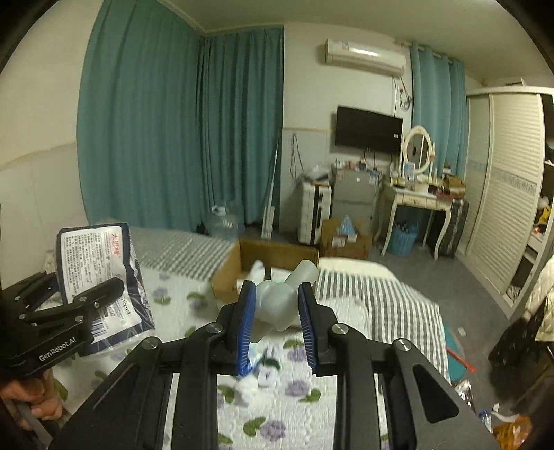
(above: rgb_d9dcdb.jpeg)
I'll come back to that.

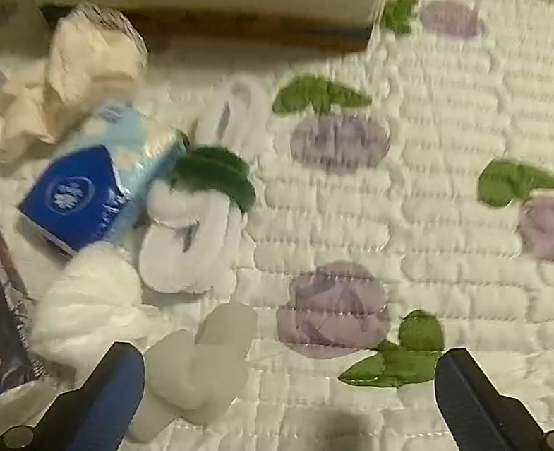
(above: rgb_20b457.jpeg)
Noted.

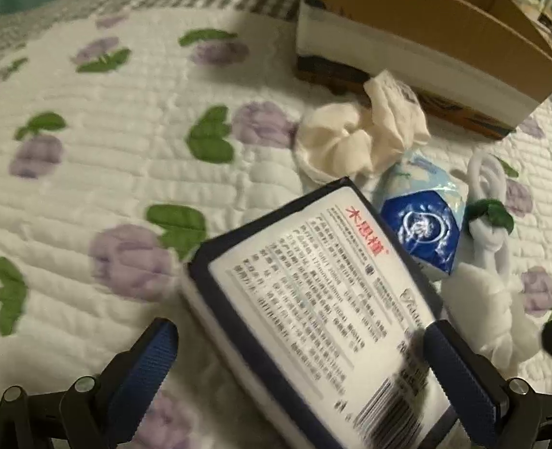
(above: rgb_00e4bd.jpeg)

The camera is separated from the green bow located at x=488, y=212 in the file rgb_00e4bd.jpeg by 0.158 meters.
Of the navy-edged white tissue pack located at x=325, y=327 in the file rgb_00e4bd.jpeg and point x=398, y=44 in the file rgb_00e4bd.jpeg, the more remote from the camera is point x=398, y=44 in the file rgb_00e4bd.jpeg.
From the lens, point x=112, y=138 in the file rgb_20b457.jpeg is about 0.190 meters away.
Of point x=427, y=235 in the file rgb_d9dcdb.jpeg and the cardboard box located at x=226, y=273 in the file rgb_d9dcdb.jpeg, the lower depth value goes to the cardboard box located at x=226, y=273 in the file rgb_d9dcdb.jpeg.
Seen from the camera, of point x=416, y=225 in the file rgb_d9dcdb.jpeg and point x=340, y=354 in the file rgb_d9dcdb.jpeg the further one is point x=416, y=225 in the file rgb_d9dcdb.jpeg.
